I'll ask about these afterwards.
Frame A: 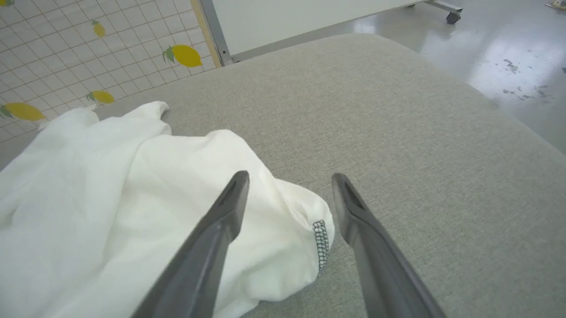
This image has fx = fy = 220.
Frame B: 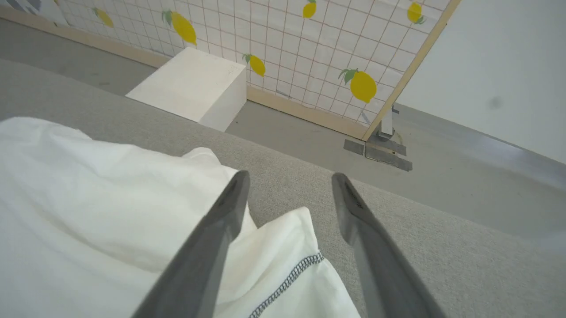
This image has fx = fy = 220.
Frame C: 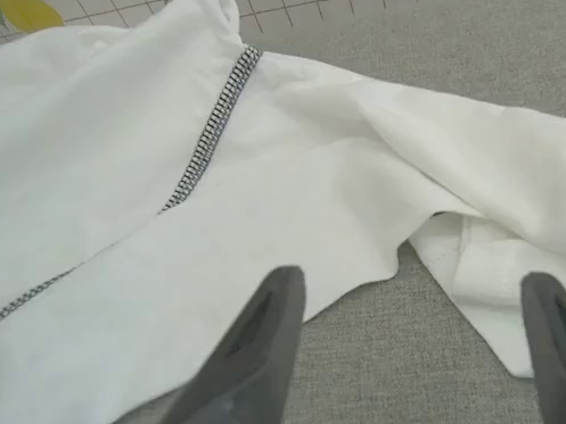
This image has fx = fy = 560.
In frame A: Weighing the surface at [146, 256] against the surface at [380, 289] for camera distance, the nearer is the surface at [380, 289].
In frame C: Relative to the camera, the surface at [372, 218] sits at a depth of 21.3 centimeters.
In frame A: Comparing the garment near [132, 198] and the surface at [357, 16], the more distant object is the surface at [357, 16].
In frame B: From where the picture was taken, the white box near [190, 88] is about 61.9 centimeters away.
